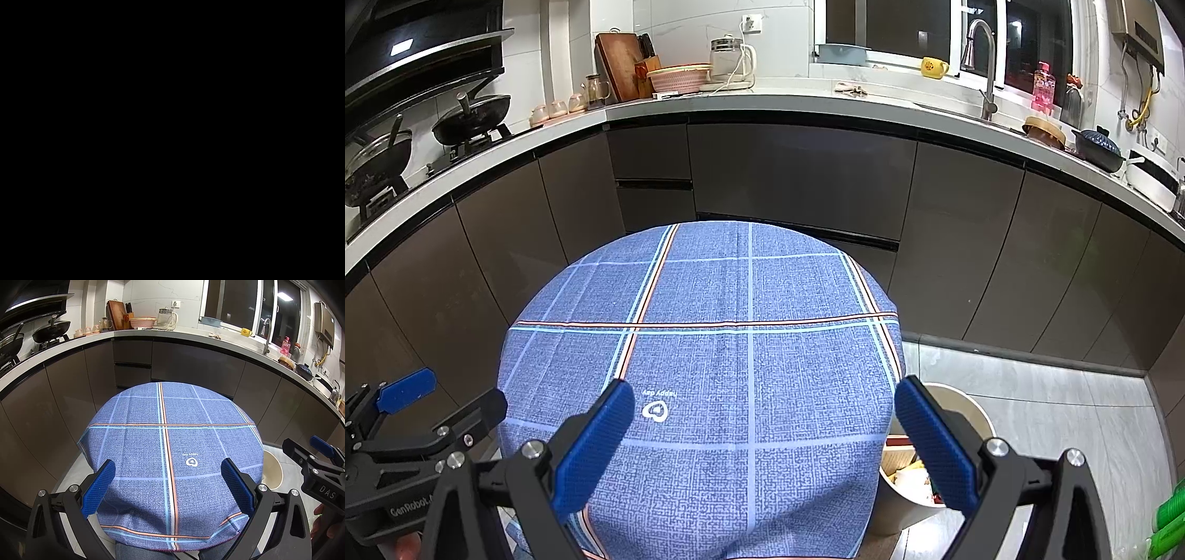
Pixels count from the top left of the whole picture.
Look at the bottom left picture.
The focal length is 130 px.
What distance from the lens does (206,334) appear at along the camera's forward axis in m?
1.08

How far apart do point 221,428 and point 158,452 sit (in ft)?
0.72

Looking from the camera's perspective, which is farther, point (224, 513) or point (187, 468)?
point (187, 468)

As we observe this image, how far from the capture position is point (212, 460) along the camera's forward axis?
12.02 inches

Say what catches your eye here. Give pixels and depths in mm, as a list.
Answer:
- round bench (172,435): 358 mm

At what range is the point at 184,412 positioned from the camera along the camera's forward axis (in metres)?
0.44

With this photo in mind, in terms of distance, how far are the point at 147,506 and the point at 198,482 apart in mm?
118

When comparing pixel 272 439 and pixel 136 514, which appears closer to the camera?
pixel 136 514

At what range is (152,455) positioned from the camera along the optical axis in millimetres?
303

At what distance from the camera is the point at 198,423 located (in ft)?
1.33

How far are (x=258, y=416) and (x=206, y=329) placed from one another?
1026mm

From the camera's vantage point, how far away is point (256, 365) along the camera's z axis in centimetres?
72.7

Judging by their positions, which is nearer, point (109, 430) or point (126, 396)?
point (109, 430)

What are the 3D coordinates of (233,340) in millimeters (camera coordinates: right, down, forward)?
(684, -891, 1070)

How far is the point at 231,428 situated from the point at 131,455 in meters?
0.32

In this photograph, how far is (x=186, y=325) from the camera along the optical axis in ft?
3.68

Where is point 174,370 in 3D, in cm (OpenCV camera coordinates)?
(4.1, -40.7, 93.6)

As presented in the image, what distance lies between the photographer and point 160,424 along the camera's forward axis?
386mm
